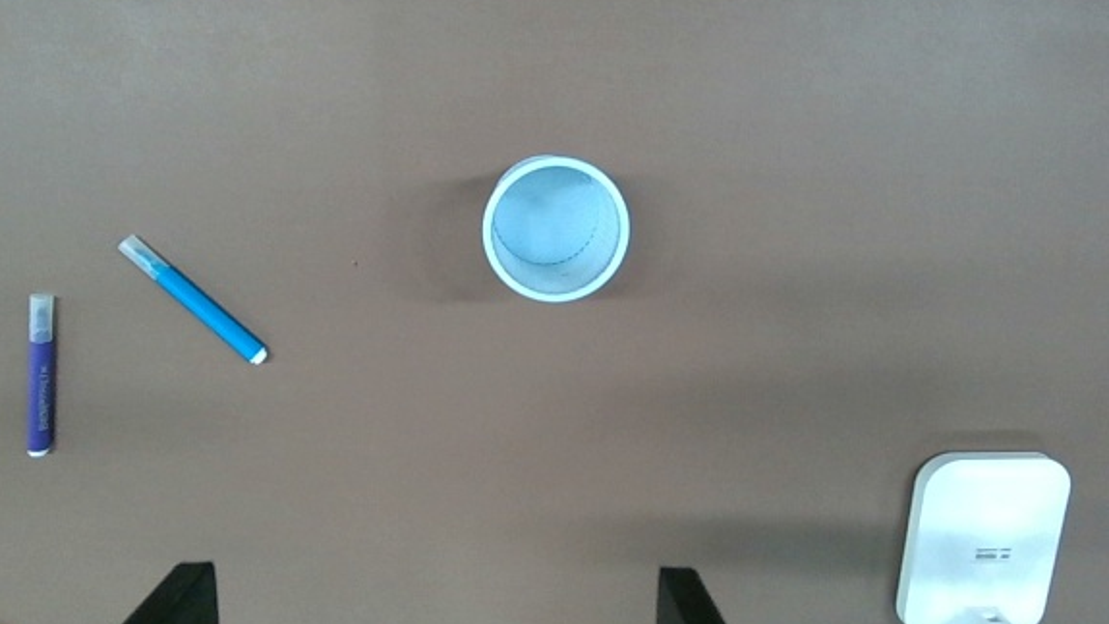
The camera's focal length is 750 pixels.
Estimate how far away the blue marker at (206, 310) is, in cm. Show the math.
Physical size: about 13.5 cm
Edge pixels: (124, 239), (263, 359)
Size in pixels = sqrt((263 - 124)^2 + (359 - 239)^2) = 184 px
Depth = focal length * physical size / size in pixels = 750 * 13.5 / 184 = 55.0 cm
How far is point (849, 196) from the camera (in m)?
0.553
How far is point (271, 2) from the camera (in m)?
0.516
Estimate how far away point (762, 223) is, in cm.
55.7
